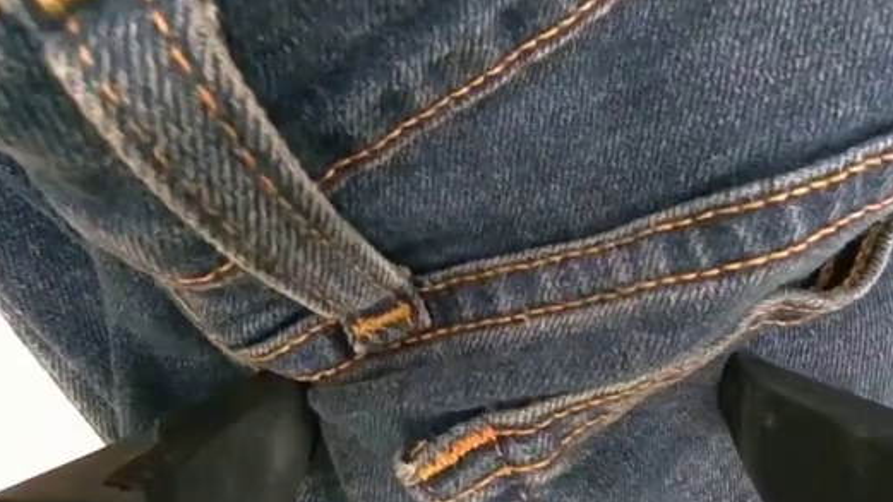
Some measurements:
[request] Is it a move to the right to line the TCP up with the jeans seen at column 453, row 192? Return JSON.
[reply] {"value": false}
